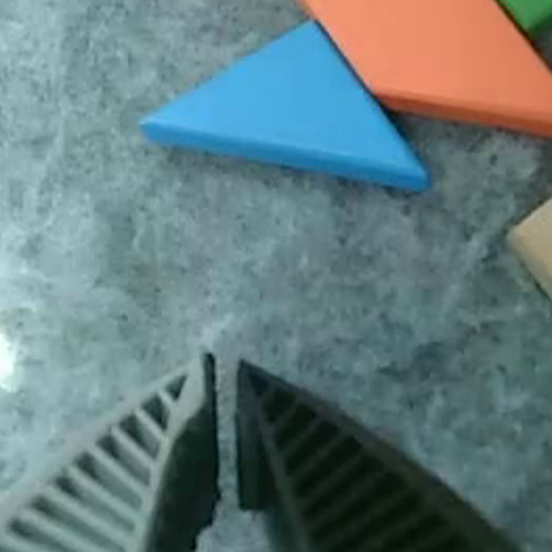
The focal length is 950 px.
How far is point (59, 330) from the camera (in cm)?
14.0
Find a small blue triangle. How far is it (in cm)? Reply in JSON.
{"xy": [288, 112], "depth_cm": 13.8}
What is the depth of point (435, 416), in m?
0.137
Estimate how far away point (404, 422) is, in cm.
13.7
